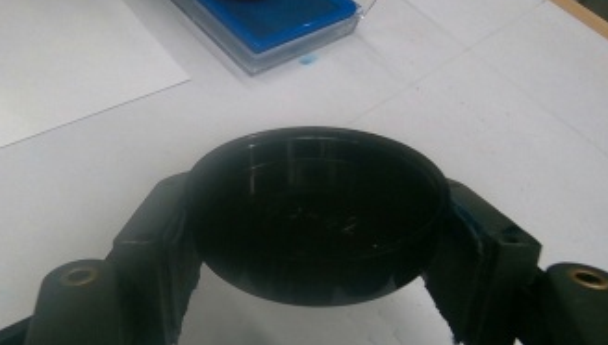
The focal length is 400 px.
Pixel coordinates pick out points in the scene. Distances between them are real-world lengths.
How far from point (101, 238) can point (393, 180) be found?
106 mm

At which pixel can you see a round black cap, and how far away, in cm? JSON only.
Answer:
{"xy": [317, 223], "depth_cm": 8.8}

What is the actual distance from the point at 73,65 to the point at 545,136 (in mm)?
263

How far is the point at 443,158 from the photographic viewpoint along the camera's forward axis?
21.5cm

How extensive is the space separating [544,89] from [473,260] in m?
0.258

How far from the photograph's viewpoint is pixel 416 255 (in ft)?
0.255

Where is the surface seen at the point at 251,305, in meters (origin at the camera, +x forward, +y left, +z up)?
(0.140, 0.019, -0.047)

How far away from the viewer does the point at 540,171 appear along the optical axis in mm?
232

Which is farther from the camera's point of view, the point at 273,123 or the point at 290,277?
the point at 273,123

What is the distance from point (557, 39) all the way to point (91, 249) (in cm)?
36.1

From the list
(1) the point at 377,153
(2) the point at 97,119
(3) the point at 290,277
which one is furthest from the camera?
(2) the point at 97,119

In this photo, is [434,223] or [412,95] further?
[412,95]

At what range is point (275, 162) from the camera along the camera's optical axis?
0.093m

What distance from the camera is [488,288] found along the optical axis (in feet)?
0.234

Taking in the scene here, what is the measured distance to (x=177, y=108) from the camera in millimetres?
183

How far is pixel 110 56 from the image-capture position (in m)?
0.189

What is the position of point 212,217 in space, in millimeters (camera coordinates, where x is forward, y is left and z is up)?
(75, 18, -9)

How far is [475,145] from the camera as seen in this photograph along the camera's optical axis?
229mm
